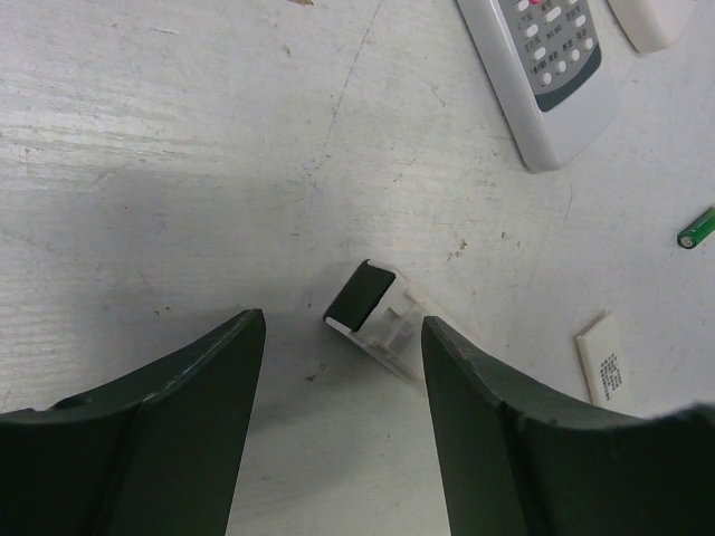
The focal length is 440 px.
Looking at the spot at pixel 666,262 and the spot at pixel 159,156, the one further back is the spot at pixel 666,262.
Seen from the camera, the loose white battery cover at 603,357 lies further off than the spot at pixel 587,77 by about 6 centimeters.
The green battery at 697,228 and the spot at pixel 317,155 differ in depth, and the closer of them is the spot at pixel 317,155.
